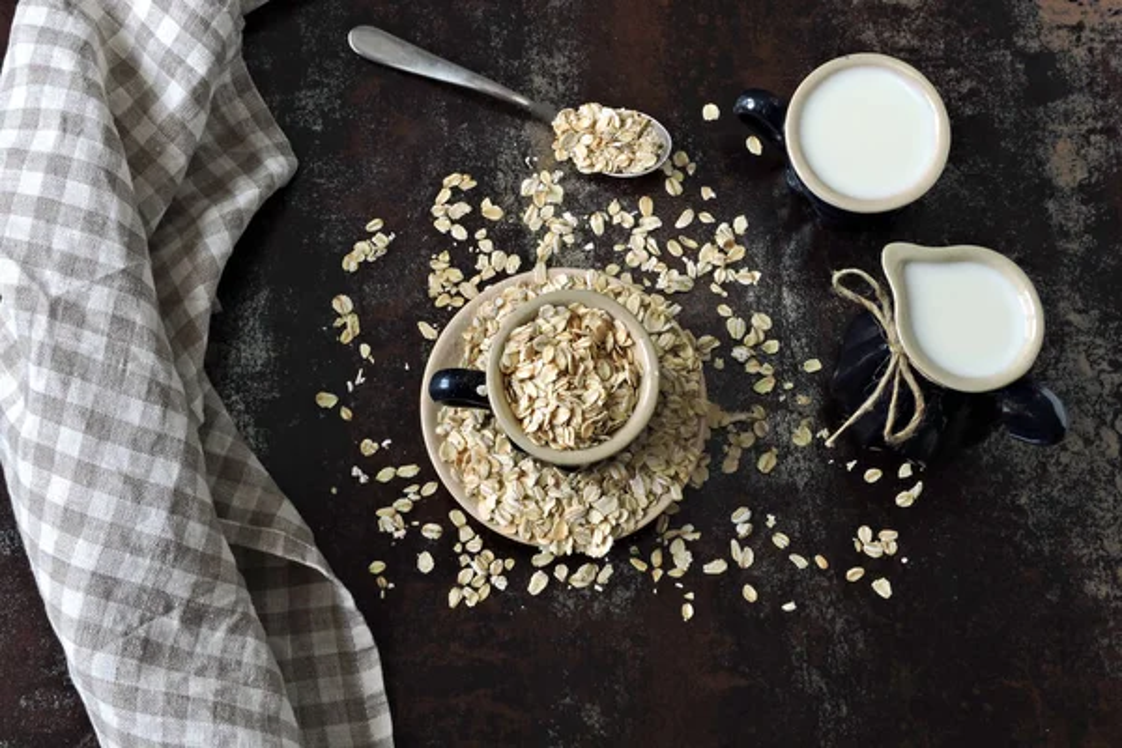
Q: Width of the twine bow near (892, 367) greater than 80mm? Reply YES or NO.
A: NO
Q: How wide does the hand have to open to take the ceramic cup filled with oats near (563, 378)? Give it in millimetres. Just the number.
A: 66
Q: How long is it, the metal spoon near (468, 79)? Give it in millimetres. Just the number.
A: 146
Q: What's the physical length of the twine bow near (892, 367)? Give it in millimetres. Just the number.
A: 68
